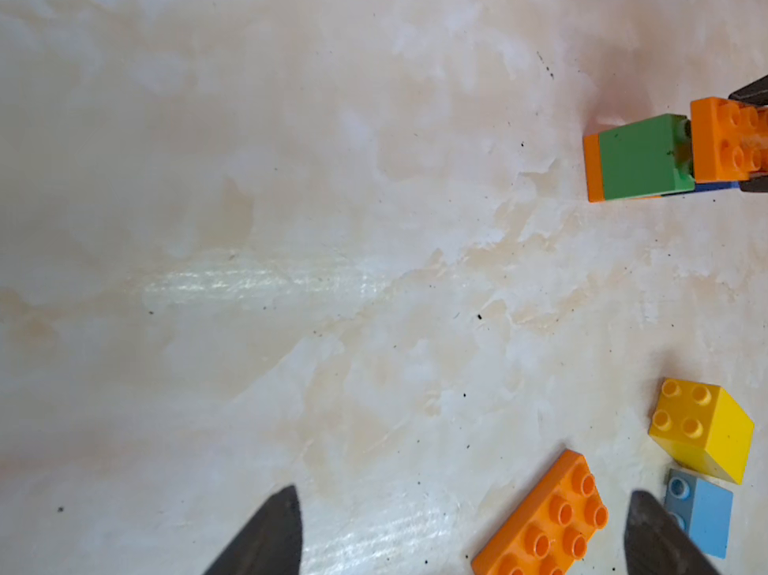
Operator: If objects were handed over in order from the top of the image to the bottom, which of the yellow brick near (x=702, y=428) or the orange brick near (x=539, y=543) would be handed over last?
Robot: the orange brick
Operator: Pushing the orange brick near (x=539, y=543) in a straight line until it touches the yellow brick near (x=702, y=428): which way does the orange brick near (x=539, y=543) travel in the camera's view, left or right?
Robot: right
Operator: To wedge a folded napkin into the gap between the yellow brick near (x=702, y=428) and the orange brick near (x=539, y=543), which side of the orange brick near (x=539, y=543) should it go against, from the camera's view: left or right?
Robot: right
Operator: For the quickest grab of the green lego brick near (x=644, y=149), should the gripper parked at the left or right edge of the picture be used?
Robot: right
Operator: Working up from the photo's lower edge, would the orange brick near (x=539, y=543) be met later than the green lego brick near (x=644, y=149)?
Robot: no
